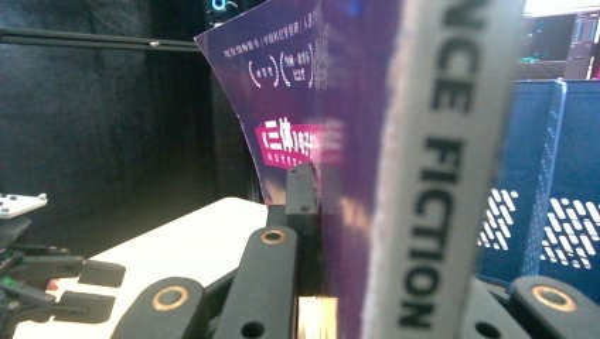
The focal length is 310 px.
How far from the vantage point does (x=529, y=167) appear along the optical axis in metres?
0.370

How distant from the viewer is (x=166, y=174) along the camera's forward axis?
139.3cm

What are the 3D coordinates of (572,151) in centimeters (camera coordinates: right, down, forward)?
(31.1, -2.1, 34.6)

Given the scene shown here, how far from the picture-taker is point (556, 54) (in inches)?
64.32

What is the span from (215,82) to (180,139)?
1.146 feet

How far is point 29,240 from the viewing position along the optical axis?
1032 mm

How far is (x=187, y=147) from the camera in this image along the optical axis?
1467 mm

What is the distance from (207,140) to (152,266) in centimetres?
112.9

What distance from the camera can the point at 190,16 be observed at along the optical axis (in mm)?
1378

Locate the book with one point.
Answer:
[367, 141]

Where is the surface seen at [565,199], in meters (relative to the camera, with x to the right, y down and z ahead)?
(0.315, 0.035, 0.360)

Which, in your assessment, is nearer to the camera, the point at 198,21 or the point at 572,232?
the point at 572,232

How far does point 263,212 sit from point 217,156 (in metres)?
1.028

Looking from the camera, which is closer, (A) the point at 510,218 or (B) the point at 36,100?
(A) the point at 510,218

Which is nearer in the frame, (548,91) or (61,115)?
(548,91)

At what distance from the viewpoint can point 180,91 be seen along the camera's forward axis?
4.575ft

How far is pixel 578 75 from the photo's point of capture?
1617 millimetres

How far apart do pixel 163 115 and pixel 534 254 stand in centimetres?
136.4
